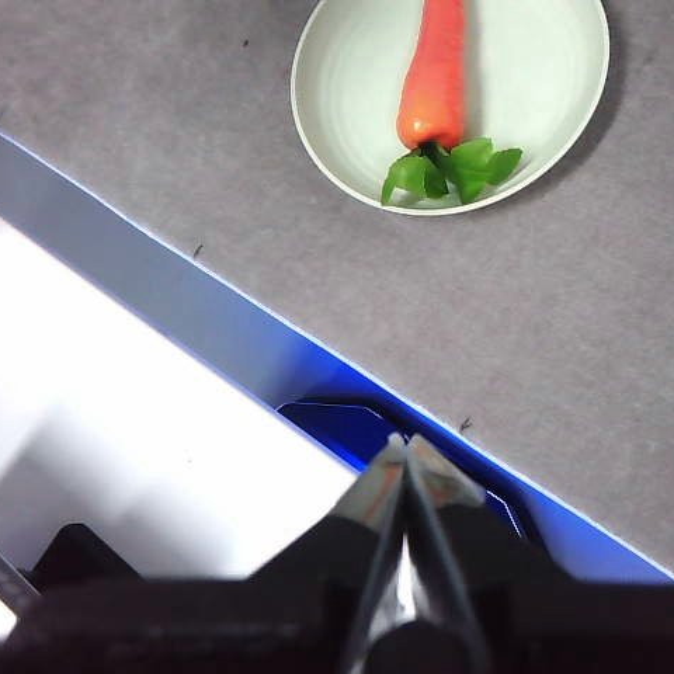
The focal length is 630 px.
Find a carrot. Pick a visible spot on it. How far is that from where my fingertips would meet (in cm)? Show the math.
Where the fingertips would meet: pixel (406, 457), depth: about 13.4 cm
Carrot: pixel (431, 108), depth: about 37.0 cm
Ahead = object depth - fingertip depth = 37.0 - 13.4 = 23.6 cm
Right of the fingertips: about 1.4 cm
Down from the fingertips: about -15.8 cm
Total distance = sqrt(ahead^2 + right^2 + down^2) = sqrt(23.6^2 + 1.4^2 + (-15.8)^2) = 28.4 cm
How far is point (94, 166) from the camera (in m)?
0.466
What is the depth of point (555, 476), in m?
0.353
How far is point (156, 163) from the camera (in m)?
0.455
